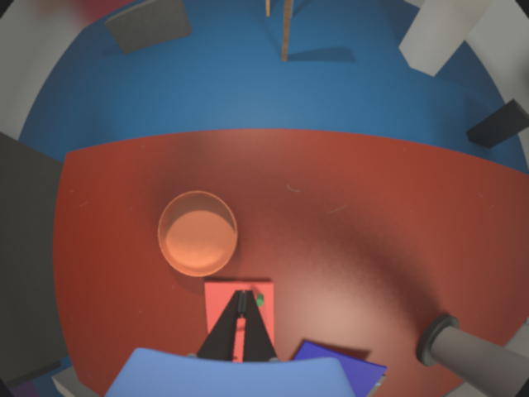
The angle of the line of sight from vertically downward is 11°.
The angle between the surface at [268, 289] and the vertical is 90°.
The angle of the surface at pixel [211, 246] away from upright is 90°.
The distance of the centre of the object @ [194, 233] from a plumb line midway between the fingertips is 0.08 m.
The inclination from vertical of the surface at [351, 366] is 76°.
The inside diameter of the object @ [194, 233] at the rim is 0.09 m.
